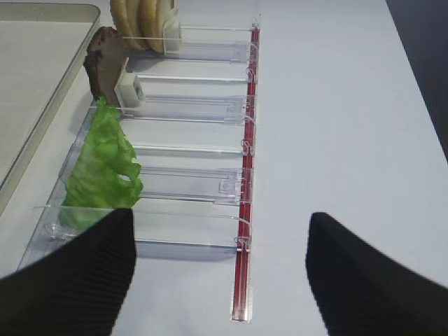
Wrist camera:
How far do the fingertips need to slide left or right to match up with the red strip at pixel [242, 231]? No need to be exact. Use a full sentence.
The lateral move that lines the hand up with the red strip at pixel [242, 231] is 16 mm right.
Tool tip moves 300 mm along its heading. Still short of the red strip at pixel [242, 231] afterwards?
no
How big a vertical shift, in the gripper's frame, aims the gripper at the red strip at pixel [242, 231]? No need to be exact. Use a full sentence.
The gripper's vertical error to the red strip at pixel [242, 231], expressed in its own frame, is 101 mm down.
